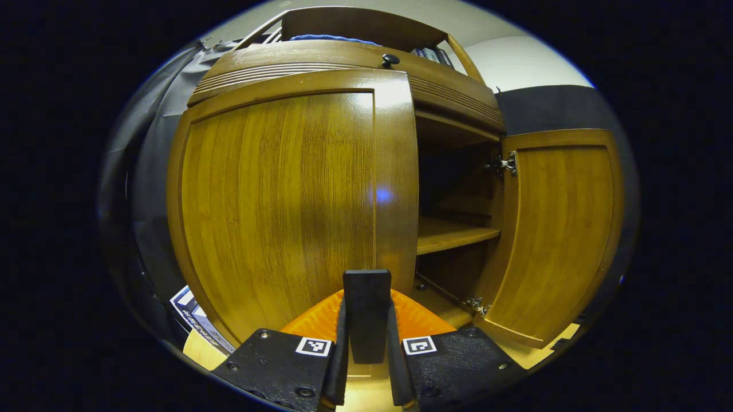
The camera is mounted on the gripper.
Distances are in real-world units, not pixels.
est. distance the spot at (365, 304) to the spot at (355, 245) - 2.1 inches
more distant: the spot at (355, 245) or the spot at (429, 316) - the spot at (355, 245)
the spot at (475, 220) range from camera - 14.8 inches
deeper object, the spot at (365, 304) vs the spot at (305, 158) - the spot at (305, 158)
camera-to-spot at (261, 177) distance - 5.1 inches
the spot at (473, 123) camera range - 9.5 inches
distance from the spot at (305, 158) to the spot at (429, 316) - 6.0 inches
